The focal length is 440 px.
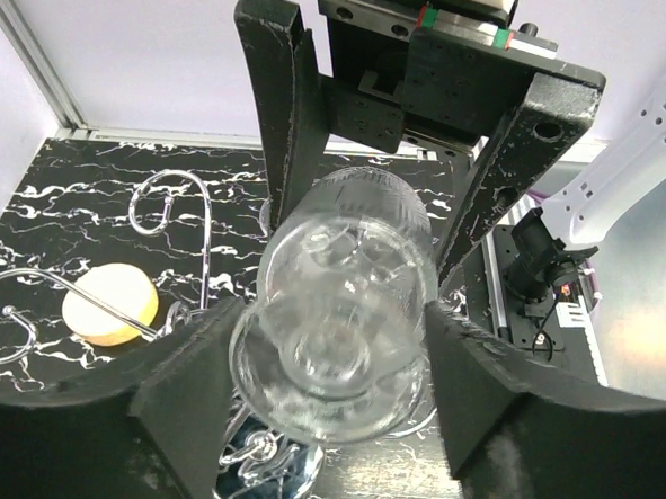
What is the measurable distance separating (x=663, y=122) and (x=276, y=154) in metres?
0.375

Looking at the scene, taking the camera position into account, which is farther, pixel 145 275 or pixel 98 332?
pixel 145 275

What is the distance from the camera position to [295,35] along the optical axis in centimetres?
14.5

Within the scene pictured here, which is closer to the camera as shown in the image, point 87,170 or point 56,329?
point 56,329

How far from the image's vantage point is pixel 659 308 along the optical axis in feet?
2.046

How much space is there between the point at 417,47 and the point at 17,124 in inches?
30.74

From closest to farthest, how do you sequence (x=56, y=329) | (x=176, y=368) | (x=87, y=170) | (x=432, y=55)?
(x=176, y=368) < (x=432, y=55) < (x=56, y=329) < (x=87, y=170)

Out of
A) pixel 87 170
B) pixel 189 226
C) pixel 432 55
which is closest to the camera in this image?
pixel 432 55

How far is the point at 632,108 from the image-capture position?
2.457 feet

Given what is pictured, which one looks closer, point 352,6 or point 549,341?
point 352,6

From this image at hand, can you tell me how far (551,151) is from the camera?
0.458ft

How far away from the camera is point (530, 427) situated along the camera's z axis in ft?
0.222

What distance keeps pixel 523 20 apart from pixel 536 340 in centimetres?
45.4

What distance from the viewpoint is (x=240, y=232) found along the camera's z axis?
0.669 metres

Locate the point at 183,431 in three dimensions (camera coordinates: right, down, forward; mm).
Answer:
(-32, 39, 92)

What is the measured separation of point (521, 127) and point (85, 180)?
74.4 cm

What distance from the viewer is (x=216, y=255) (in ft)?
2.123

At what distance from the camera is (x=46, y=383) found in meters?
0.541

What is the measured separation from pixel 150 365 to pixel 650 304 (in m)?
0.735

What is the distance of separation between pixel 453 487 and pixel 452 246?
42.4 centimetres

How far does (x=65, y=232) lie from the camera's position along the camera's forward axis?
0.660 meters

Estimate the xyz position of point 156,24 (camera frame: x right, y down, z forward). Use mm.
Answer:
(-267, -340, 662)

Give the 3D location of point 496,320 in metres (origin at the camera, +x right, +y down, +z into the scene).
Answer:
(0.228, 0.099, 0.609)
